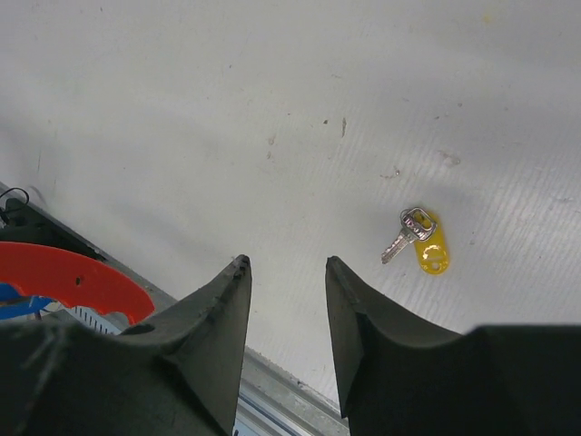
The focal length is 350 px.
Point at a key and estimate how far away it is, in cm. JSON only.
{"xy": [418, 226], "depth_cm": 26.7}
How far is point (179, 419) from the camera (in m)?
0.06
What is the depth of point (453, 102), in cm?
24.9
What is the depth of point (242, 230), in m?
0.34
